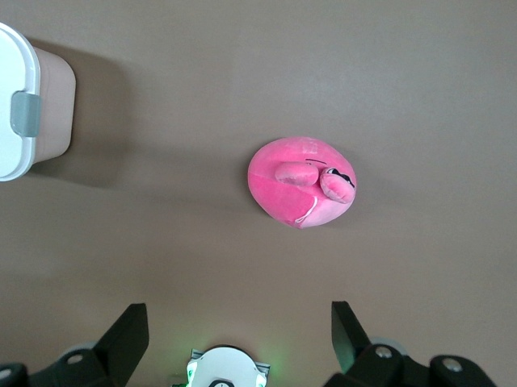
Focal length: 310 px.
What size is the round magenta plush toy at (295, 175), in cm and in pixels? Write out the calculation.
Real size ≈ 16.8 cm
Endpoints: (265, 145), (336, 216)
Size in the image = √((336 - 265)² + (216 - 145)²) = 100 px
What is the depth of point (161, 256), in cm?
67.1
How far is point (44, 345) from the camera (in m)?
0.75
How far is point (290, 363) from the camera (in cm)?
71.6
